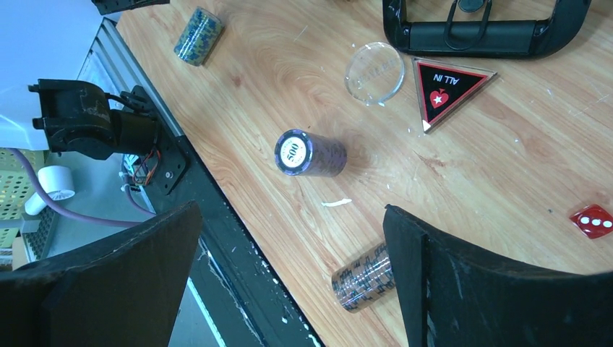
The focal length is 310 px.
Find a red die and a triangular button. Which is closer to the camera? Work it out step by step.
Red die: pixel (593, 220), depth: about 19.8 cm
Triangular button: pixel (447, 82), depth: about 25.9 cm
Compare the depths: 19.8 < 25.9
Answer: red die
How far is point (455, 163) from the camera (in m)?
0.26
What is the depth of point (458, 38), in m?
0.24
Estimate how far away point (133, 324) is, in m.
0.09
